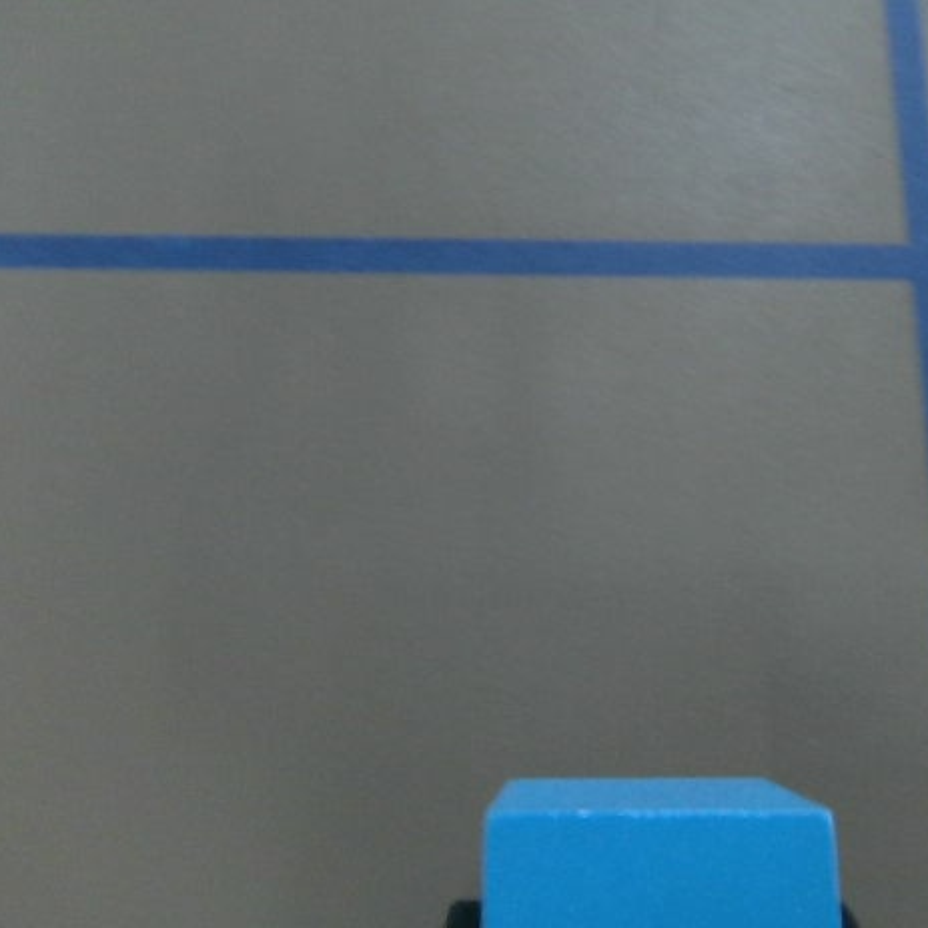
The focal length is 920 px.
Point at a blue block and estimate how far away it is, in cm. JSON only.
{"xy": [662, 852], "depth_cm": 12.5}
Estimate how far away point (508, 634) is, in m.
0.23
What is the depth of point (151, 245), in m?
0.26
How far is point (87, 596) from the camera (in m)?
0.23
